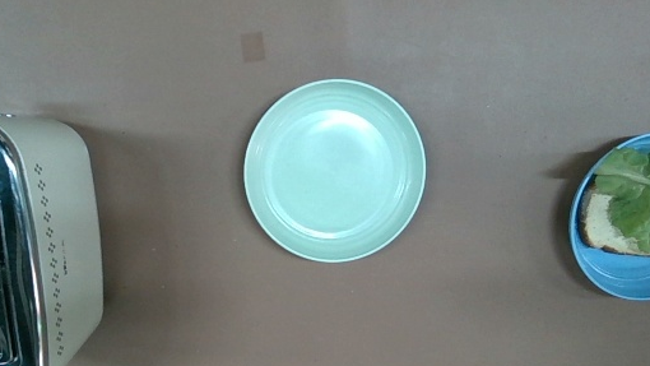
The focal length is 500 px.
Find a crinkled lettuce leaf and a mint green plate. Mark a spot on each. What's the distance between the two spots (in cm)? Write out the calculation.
Crinkled lettuce leaf: pixel (641, 180), depth ~ 55.8 cm
Mint green plate: pixel (335, 168), depth ~ 55.5 cm
Gap across the image ~ 35.1 cm
Depth gap = 55.8 - 55.5 = 0.3 cm
Total distance = sqrt(gap across the image**2 + depth gap**2) = sqrt(35.1**2 + 0.3**2) = 35.1 cm
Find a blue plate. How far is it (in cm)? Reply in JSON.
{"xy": [632, 277], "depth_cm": 59.6}
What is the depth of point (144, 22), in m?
0.52
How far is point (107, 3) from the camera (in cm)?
51.8
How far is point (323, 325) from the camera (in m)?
0.60
